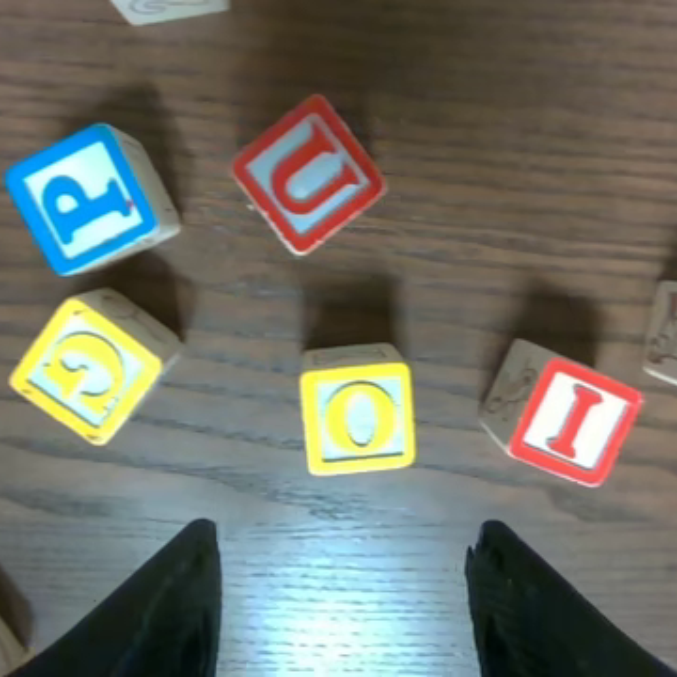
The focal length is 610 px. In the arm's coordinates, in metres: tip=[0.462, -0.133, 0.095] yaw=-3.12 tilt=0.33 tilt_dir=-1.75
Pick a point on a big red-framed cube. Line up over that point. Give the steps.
Big red-framed cube: at (305, 170)
Spot straight below the gripper: (319, 427)
Gap right in the picture: about -0.004 m
Gap up in the picture: about 0.067 m
Picture right, in the arm's axes = (cos(yaw), sin(yaw)) = (cos(-3.12), sin(-3.12)) = (-1.000, -0.022)
Picture up, in the arm's axes = (-sin(yaw), cos(yaw)) = (0.022, -1.000)
Move = gap right * picture right + gap up * picture up = -0.004 * (-1.000, -0.022) + 0.067 * (0.022, -1.000) = (0.005, -0.067) m
Goal = tip + move = (0.462, -0.133) + (0.005, -0.067) = (0.467, -0.200) m
Length of the move = sqrt(0.005^2 + (-0.067)^2) = 0.067 m
Lined up before the move (within 0.02 m)? 0.067 >= 0.02, so no
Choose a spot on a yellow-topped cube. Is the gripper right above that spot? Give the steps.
Yellow-topped cube: at (356, 384)
Spot straight below the gripper: (319, 427)
Gap right in the picture: about 0.010 m
Gap up in the picture: about 0.012 m
Picture right, in the arm's axes = (cos(yaw), sin(yaw)) = (cos(-3.12), sin(-3.12)) = (-1.000, -0.022)
Picture up, in the arm's axes = (-sin(yaw), cos(yaw)) = (0.022, -1.000)
Move = gap right * picture right + gap up * picture up = 0.010 * (-1.000, -0.022) + 0.012 * (0.022, -1.000) = (-0.010, -0.012) m
Goal = tip + move = (0.462, -0.133) + (-0.010, -0.012) = (0.452, -0.145) m
Length of the move = sqrt((-0.010)^2 + (-0.012)^2) = 0.016 m
Lined up (within 0.02 m)? 0.016 < 0.02, so yes
